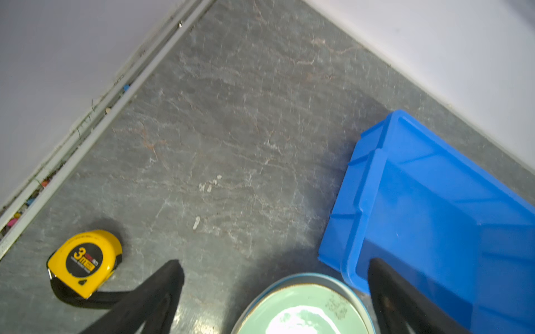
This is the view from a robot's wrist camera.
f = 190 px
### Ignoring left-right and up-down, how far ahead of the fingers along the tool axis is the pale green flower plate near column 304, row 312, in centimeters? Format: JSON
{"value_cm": 8.6}

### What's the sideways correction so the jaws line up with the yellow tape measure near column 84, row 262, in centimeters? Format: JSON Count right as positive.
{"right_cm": -21.0}

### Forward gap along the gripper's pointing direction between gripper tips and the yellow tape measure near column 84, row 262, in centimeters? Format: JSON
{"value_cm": 8.5}

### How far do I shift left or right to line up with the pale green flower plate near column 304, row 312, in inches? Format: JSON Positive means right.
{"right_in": 1.9}

